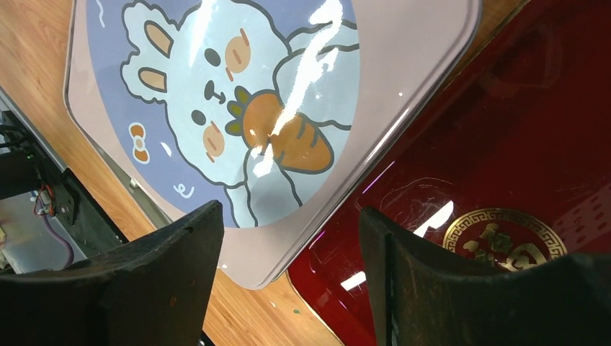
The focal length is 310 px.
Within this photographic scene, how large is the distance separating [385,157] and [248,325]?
234mm

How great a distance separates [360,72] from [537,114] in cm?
8.4

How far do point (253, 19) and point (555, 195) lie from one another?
0.515ft

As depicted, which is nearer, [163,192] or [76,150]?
[163,192]

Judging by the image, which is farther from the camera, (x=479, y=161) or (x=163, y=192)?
(x=163, y=192)

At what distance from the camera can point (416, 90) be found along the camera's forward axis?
111mm

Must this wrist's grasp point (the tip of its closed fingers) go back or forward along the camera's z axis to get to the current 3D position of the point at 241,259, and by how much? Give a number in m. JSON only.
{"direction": "forward", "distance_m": 0.028}

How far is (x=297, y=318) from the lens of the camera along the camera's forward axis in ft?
0.873

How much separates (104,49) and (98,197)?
0.925 feet

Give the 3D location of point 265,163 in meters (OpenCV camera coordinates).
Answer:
(-0.018, -0.004, 0.150)

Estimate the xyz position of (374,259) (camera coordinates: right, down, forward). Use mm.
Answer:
(22, 27, 96)

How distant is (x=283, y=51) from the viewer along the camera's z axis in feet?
0.420

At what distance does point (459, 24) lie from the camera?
101 millimetres

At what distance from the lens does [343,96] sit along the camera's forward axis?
0.122 m

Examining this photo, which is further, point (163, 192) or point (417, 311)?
point (163, 192)

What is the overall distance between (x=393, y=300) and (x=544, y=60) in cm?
12.2

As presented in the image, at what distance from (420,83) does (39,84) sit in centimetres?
48.4

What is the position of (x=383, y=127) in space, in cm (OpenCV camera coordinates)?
(3.1, -1.7, 11.9)

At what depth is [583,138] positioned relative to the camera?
129 millimetres

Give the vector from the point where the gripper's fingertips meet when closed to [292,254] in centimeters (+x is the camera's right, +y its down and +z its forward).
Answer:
(0.1, 2.5, 1.0)

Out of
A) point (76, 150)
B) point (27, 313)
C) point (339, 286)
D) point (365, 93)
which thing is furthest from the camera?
point (76, 150)

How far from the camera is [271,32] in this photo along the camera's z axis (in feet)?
0.422

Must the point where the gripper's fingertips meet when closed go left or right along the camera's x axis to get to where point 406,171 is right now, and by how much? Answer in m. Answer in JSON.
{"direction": "right", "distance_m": 0.064}

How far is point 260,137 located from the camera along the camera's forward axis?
147 millimetres

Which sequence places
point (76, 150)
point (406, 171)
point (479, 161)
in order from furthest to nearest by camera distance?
point (76, 150) → point (406, 171) → point (479, 161)

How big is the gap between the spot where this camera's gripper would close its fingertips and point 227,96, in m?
0.062

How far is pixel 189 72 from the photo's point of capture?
0.519ft
